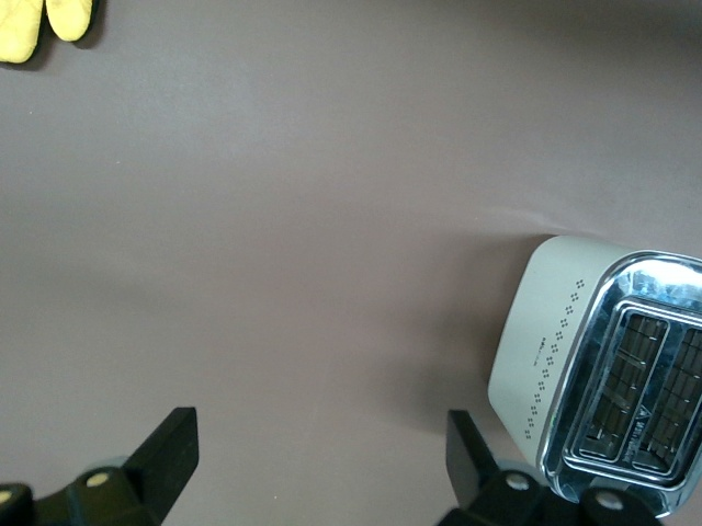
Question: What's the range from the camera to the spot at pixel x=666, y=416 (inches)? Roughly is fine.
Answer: Around 15in

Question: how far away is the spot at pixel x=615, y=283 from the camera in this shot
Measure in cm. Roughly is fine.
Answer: Around 36cm

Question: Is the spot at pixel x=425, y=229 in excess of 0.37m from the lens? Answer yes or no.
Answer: Yes

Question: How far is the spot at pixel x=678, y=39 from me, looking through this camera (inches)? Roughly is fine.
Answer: Around 20in

